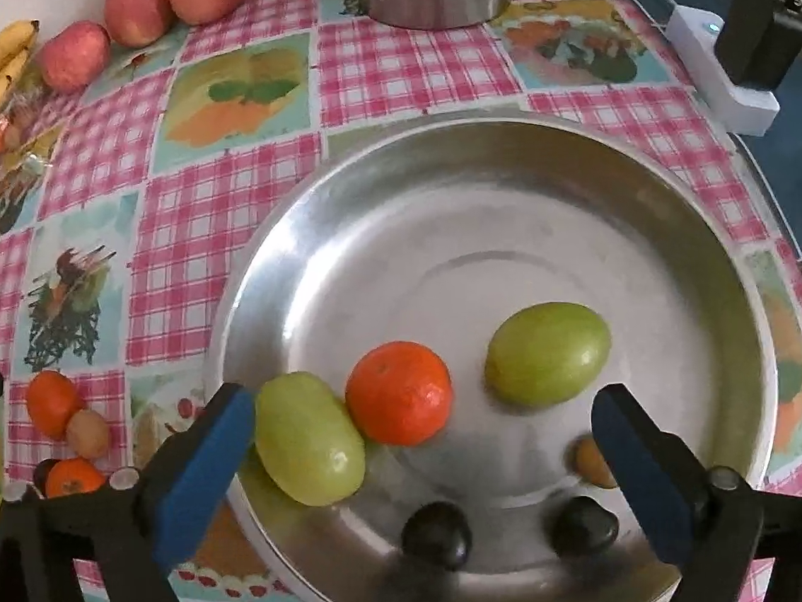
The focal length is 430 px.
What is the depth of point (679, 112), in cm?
23.5
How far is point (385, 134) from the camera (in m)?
0.195
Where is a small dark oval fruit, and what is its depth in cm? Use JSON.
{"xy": [436, 536], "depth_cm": 13.5}
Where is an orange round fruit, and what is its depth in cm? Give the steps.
Position in the image: (396, 392)
Edges: (345, 393), (452, 393)
Apparent size = 452 - 345 = 107 px
Actual size ≈ 3.9 cm
Distance = focal length × actual size / apparent size = 430 × 3.9 / 107 = 15.7 cm
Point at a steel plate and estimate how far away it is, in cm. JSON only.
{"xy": [451, 223], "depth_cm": 20.9}
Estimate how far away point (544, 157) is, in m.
0.201
